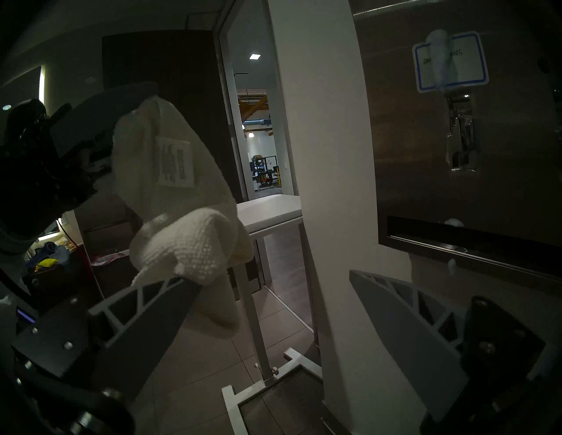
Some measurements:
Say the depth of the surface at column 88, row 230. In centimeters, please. 153.3 cm
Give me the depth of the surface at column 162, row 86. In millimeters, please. 1465 mm
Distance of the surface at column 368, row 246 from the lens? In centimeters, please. 43.7 cm
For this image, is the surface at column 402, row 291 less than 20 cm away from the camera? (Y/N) Y
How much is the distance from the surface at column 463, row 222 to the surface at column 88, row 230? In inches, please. 86.4 in
